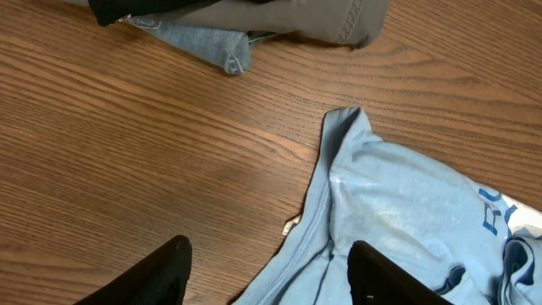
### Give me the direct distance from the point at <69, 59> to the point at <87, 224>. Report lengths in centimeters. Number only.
14.0

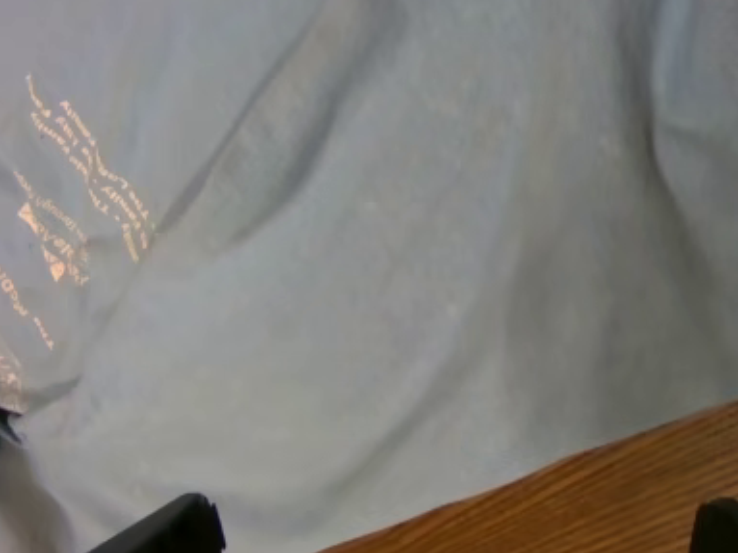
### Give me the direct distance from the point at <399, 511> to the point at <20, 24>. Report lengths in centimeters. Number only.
23.6

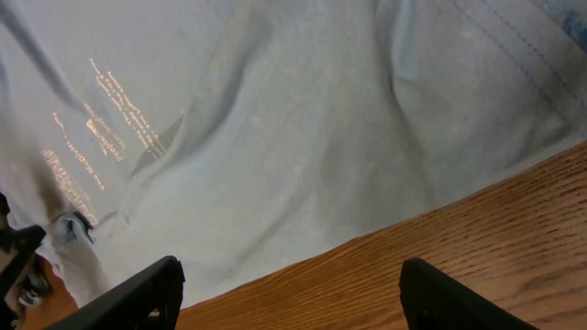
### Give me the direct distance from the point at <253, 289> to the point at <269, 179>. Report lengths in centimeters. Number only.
11.0

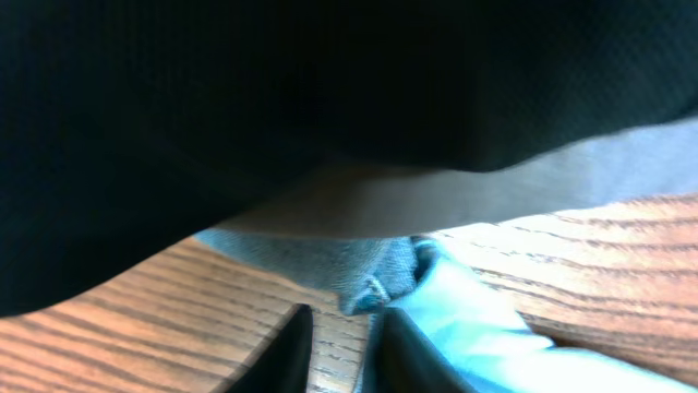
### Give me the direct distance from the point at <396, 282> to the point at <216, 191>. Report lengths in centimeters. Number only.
5.6

